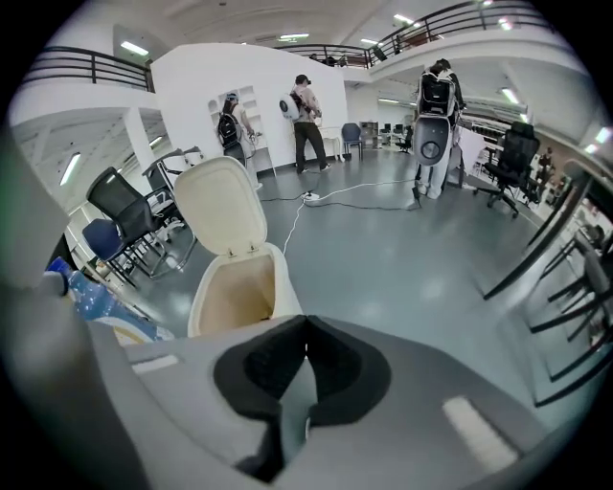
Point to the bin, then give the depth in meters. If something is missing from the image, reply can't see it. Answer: (236,278), 0.41 m
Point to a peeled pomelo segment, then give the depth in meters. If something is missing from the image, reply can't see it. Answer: can't see it
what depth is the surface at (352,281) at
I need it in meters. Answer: 0.72 m or so.
